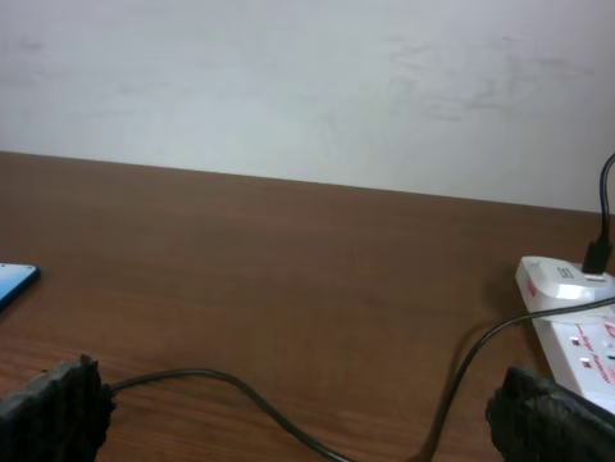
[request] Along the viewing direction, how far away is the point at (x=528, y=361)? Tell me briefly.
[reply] Close to 0.334 m.
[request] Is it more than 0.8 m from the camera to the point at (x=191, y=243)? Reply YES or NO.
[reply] NO.
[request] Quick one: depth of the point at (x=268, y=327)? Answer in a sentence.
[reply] The point at (x=268, y=327) sits about 0.357 m away.
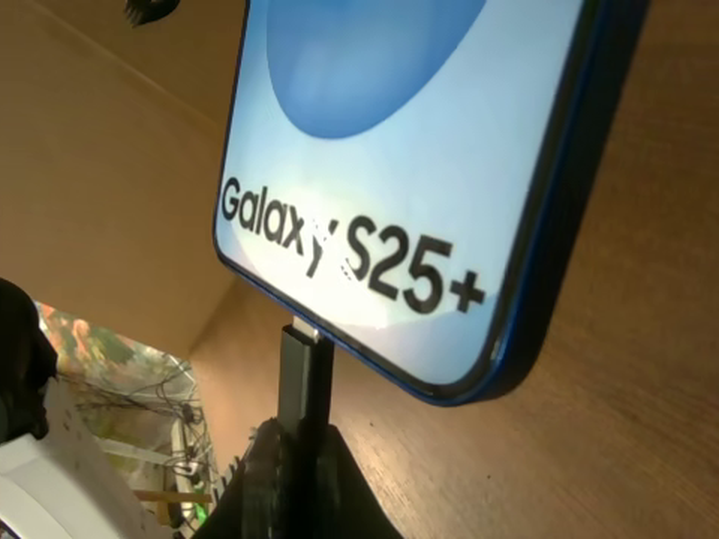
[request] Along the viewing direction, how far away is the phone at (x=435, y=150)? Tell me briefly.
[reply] Close to 0.057 m.
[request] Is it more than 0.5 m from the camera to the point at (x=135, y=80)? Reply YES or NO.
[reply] YES.
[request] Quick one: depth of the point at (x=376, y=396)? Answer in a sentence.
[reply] The point at (x=376, y=396) sits about 0.495 m away.
